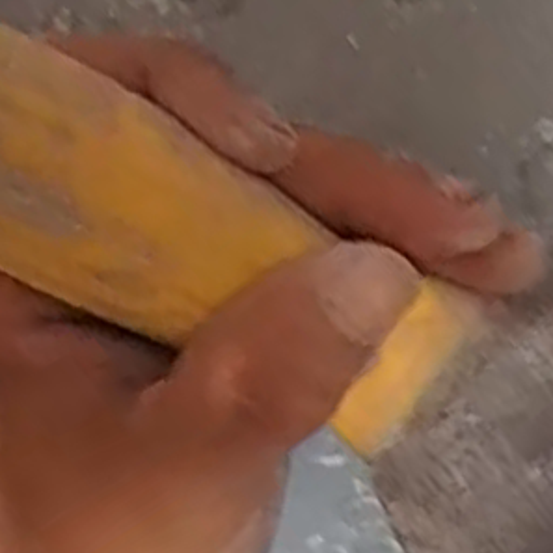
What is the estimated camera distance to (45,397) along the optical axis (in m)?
0.20

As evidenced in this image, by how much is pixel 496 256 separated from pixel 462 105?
0.171 feet

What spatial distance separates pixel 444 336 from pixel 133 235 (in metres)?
0.05

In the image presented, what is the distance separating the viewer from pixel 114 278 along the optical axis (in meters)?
0.18

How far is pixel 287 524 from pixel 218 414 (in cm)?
8.7

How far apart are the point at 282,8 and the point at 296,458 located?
0.300 ft

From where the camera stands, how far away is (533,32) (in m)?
0.22

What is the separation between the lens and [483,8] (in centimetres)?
22.9

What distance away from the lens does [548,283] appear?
0.19 metres

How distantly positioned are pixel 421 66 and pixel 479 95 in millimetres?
13

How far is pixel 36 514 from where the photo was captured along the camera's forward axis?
0.656ft

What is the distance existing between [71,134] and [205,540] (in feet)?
0.22

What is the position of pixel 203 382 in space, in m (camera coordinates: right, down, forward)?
(-0.011, 0.016, 0.180)

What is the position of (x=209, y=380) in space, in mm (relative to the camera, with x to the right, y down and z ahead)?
(-10, 15, 179)

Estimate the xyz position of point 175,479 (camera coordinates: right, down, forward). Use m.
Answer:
(-0.015, 0.031, 0.187)

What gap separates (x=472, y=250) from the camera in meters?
0.19

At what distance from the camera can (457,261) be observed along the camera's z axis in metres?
0.19

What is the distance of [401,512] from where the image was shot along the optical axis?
214 millimetres
